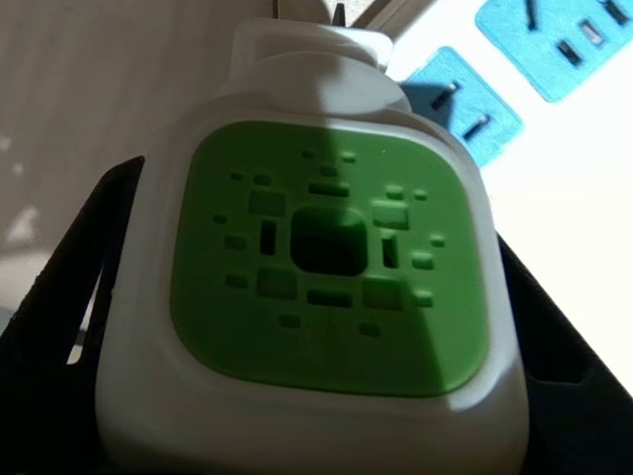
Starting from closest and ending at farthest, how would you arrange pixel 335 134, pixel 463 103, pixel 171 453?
1. pixel 171 453
2. pixel 335 134
3. pixel 463 103

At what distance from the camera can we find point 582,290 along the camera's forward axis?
236 millimetres

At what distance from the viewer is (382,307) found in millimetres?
79

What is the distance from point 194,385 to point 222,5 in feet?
0.541

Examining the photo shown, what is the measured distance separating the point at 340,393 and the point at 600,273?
0.190 m

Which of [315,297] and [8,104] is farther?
[8,104]

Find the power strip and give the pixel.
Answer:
[573, 86]

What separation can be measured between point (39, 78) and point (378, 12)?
121mm

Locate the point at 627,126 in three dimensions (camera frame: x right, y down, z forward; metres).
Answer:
(0.100, -0.037, 0.211)

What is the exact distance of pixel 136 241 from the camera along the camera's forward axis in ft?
0.255

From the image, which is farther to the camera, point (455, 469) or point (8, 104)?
point (8, 104)

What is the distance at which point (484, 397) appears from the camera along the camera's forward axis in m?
0.075

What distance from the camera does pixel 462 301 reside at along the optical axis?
0.264ft

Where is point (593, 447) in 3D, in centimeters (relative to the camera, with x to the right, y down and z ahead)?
(3.3, 2.6, 8.1)

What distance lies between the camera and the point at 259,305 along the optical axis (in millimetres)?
75

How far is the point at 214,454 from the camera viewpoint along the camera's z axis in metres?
0.068

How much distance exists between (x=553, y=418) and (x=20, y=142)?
199 mm

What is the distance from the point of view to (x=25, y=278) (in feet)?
0.781
